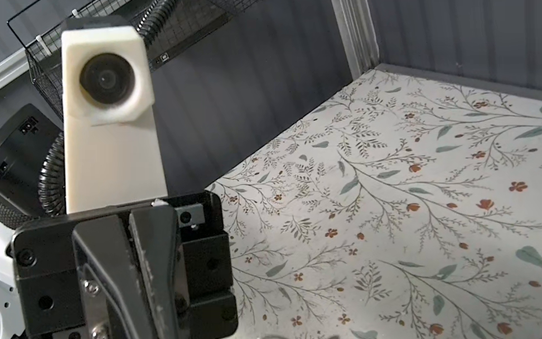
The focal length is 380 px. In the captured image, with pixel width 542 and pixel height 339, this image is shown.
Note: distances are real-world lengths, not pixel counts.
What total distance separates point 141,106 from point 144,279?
65 millimetres

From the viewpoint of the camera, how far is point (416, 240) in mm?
507

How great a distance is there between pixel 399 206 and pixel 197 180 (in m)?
0.436

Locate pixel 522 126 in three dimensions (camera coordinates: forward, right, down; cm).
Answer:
(59.4, 31.9, -5.2)

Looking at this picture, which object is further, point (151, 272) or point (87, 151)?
point (87, 151)

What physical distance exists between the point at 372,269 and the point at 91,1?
583mm

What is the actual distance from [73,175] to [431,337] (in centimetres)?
38.6

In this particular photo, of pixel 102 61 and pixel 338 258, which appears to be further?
pixel 338 258

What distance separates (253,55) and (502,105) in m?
0.424

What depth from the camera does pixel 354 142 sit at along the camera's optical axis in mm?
702

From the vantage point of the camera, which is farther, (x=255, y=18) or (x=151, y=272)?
(x=255, y=18)

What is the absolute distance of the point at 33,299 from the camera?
0.144 metres

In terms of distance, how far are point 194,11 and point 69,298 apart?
0.550 metres

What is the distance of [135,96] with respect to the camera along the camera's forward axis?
0.145 meters

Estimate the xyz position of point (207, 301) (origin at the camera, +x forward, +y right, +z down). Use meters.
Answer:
(0.178, -0.032, 0.061)

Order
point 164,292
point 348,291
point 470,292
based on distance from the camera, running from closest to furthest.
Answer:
point 164,292 < point 470,292 < point 348,291

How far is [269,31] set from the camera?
2.646 ft

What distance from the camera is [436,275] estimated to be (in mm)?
463

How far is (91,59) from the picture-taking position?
0.435ft

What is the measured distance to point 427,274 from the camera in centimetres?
46.8

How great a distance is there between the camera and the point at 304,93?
0.901m

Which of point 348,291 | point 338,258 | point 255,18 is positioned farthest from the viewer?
point 255,18

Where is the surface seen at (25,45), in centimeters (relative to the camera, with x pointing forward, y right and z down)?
(56.3, -41.2, -19.7)
